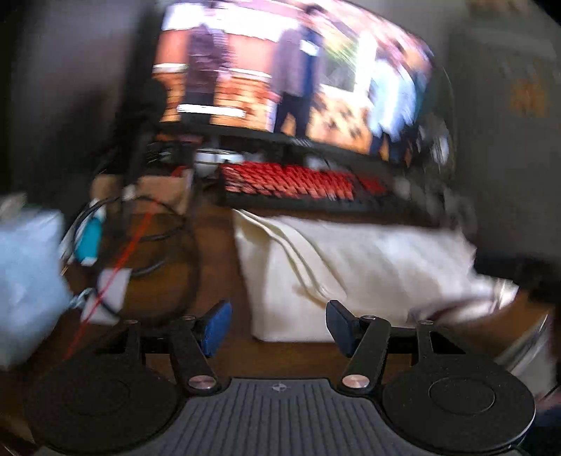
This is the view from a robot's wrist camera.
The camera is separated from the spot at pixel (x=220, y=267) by 25 centimetres.
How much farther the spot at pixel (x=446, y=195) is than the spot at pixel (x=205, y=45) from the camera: 13 centimetres.
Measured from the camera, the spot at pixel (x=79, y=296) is 16 centimetres away.
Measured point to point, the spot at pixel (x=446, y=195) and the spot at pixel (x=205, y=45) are 58 centimetres apart.
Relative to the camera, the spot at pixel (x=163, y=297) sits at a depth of 19 centimetres.
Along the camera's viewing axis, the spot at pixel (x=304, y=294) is 23 centimetres out.
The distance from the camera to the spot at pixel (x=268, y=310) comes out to 20 centimetres.
